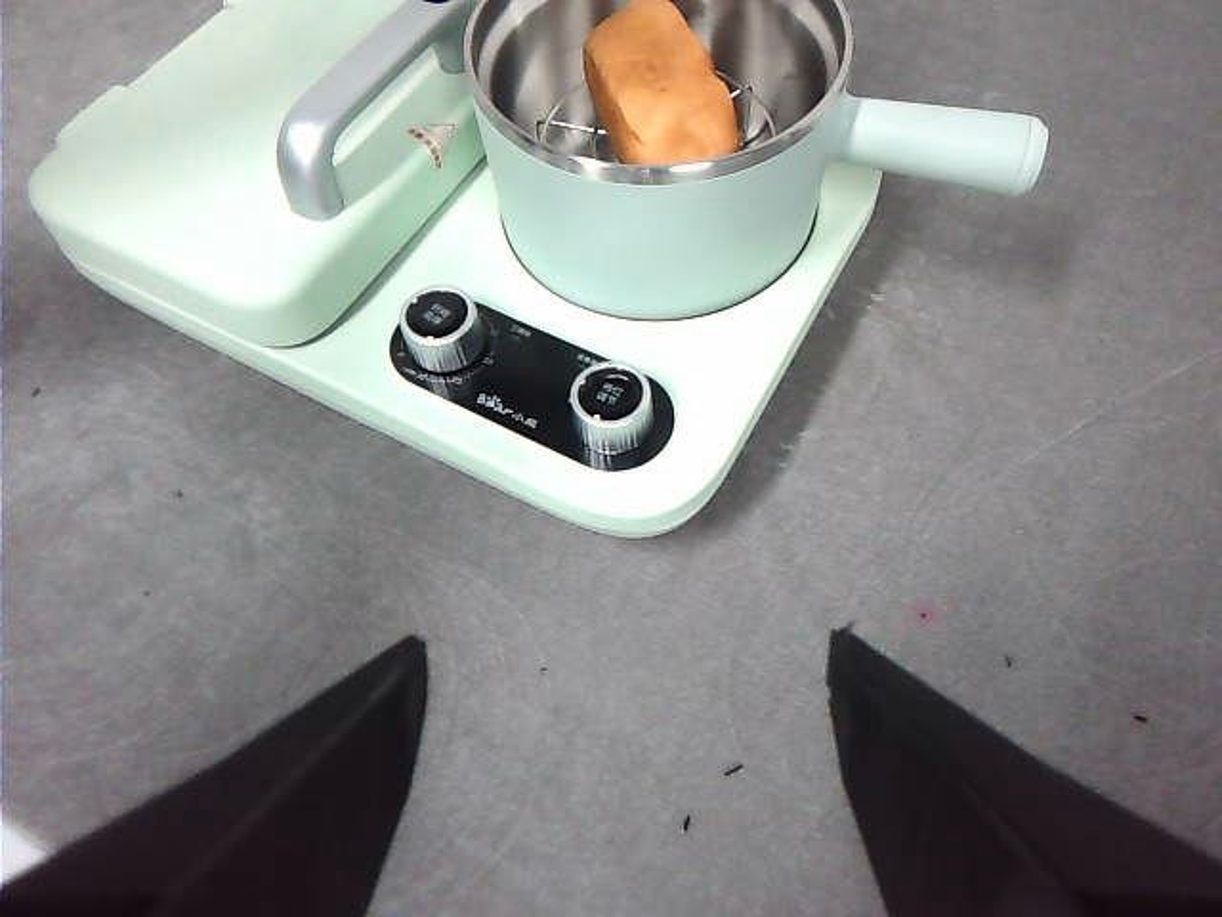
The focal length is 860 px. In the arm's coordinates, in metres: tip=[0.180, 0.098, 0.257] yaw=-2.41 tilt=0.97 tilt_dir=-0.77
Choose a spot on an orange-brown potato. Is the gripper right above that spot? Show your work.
Orange-brown potato: at (659, 86)
Spot straight below the gripper: (682, 894)
Gap right in the image ≈ 0.003 m
Gap up in the image ≈ 0.271 m
Image right, in the arm's axes = (cos(yaw), sin(yaw)) = (cos(-2.41), sin(-2.41)) = (-0.744, -0.668)
Image up, in the arm's axes = (-sin(yaw), cos(yaw)) = (0.668, -0.744)
Move = gap right × image right + gap up × image up = 0.003 × (-0.744, -0.668) + 0.271 × (0.668, -0.744) = (0.179, -0.204) m
New position = tip + move = (0.180, 0.098) + (0.179, -0.204) = (0.359, -0.106) m
Distance to move = √(0.179² + (-0.204)²) = 0.271 m
Lined up (within 0.02 m)? 0.271 ≥ 0.02, so no
